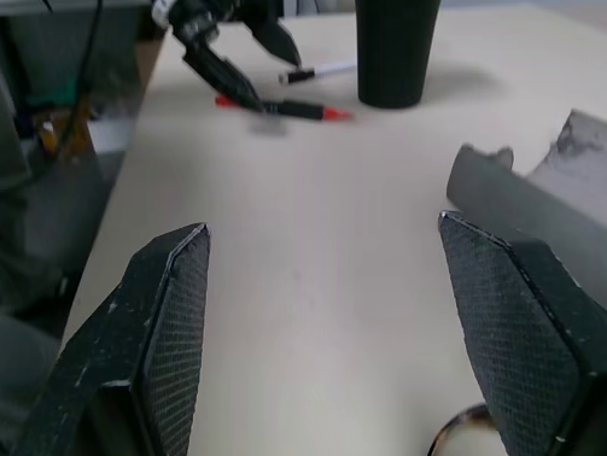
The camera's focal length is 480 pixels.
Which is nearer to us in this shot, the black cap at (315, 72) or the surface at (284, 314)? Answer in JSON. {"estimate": "surface at (284, 314)"}
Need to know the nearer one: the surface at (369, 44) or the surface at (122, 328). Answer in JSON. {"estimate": "surface at (122, 328)"}
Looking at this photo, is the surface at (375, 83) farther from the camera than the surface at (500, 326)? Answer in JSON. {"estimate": true}
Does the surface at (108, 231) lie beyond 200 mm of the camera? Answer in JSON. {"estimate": true}
